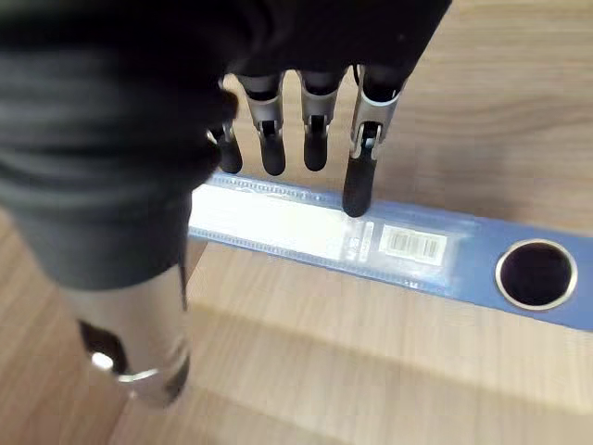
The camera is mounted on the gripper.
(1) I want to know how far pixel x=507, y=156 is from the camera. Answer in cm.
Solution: Approx. 22 cm
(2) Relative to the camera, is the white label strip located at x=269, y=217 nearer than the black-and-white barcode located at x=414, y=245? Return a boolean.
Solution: False
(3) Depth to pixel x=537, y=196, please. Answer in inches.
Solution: Approx. 8 in
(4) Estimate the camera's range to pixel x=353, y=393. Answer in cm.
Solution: Approx. 27 cm
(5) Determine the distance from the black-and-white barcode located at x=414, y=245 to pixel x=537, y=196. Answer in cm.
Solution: Approx. 13 cm
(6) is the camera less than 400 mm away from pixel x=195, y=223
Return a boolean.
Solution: True
